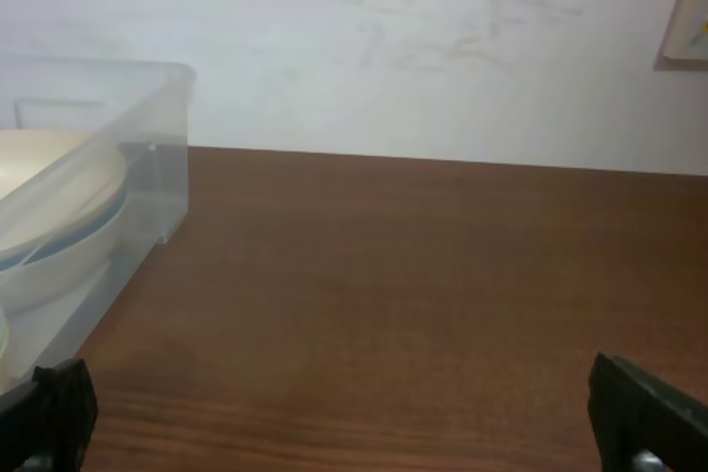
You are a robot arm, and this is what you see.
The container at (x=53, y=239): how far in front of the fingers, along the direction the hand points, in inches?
6.8 in.
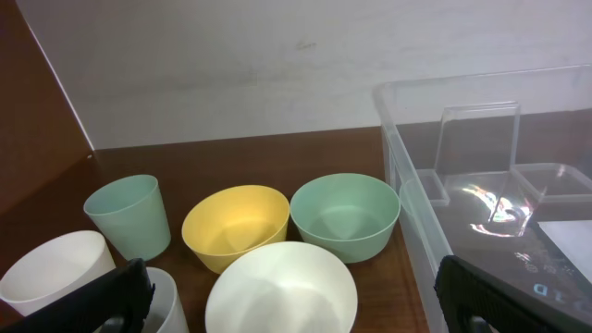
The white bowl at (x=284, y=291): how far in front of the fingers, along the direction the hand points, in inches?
5.2 in.
